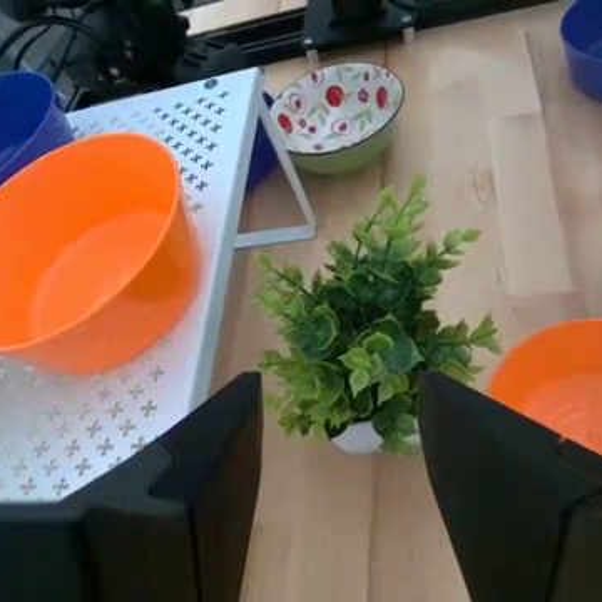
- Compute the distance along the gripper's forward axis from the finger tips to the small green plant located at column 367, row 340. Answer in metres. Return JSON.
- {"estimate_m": 0.105}
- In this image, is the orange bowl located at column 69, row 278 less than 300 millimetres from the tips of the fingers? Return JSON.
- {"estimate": true}
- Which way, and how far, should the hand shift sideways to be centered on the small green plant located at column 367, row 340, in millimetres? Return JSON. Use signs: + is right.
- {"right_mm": 18}
